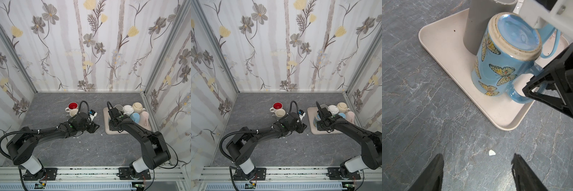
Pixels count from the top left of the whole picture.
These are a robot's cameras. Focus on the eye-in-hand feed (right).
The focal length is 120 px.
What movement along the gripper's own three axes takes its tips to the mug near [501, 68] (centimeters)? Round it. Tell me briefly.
3 cm to the right, 4 cm up and 11 cm forward from the fingertips.
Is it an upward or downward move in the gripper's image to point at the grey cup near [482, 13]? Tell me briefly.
Up in the wrist-cam view.
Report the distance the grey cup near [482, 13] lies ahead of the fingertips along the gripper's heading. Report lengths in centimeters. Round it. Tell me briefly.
About 17 cm, forward only.
